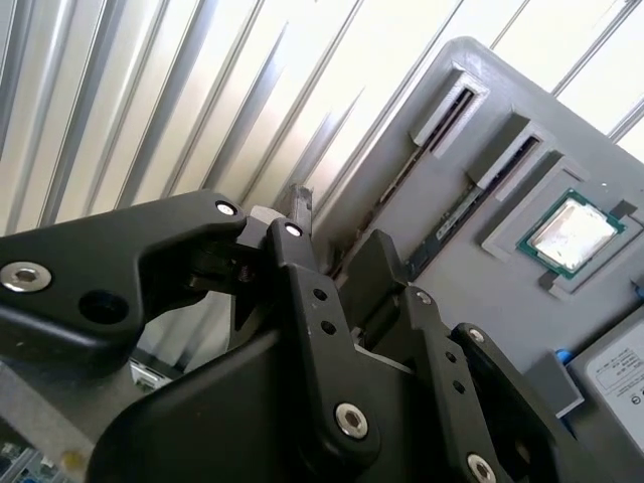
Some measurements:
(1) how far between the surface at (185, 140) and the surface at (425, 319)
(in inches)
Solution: about 6.5 inches
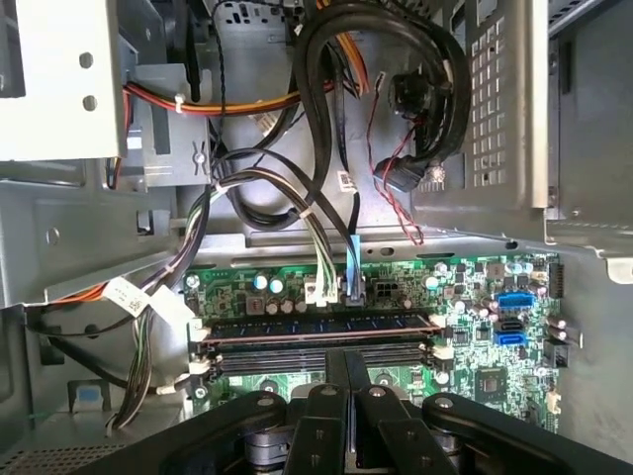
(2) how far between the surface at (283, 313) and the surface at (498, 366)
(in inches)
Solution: about 5.8 inches
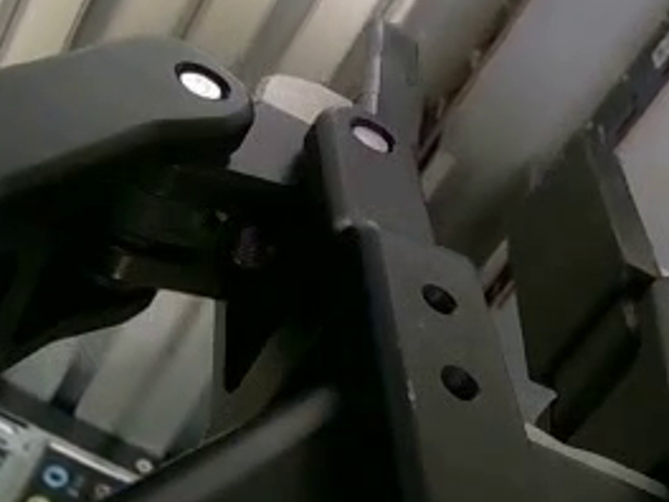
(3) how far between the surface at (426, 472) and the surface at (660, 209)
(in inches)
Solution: about 7.8 inches
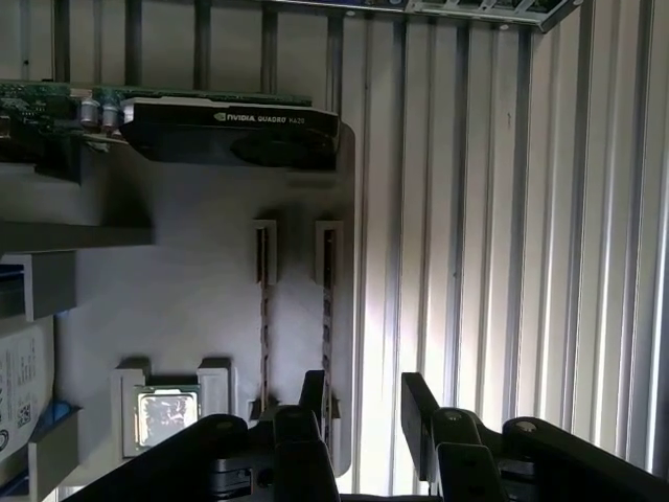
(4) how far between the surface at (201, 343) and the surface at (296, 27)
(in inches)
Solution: about 7.6 inches
